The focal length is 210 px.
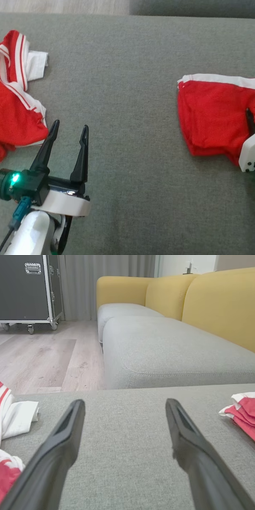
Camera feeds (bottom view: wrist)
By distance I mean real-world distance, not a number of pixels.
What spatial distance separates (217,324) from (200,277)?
1.566 ft

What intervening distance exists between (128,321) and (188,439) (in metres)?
1.24

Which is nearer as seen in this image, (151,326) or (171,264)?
(151,326)

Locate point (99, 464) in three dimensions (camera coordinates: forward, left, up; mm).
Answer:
(220, 31, -89)

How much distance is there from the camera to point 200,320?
1340 millimetres

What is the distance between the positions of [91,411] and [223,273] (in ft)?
4.04

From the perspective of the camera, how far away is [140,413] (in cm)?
31.5

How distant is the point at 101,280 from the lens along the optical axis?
2559 millimetres

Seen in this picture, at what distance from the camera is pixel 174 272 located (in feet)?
8.34

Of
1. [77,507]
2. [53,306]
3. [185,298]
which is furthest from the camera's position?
[53,306]

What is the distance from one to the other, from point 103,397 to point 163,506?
21.6 cm

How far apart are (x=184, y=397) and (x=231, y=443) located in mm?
134

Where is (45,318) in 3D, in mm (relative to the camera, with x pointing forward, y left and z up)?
(2341, 928, 723)

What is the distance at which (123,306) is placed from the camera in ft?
7.14

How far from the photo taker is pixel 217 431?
0.28 meters

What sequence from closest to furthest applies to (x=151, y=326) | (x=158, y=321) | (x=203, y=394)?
(x=203, y=394) → (x=151, y=326) → (x=158, y=321)

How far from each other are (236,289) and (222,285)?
0.457 feet

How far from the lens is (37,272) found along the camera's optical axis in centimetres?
214.5

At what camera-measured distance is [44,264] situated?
2125 millimetres

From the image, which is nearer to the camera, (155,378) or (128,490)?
(128,490)

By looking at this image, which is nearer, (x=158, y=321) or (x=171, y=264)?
(x=158, y=321)

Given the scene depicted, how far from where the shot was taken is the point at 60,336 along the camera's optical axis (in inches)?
92.15

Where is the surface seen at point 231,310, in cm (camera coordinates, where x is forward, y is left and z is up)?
(102.7, -51.1, 35.5)
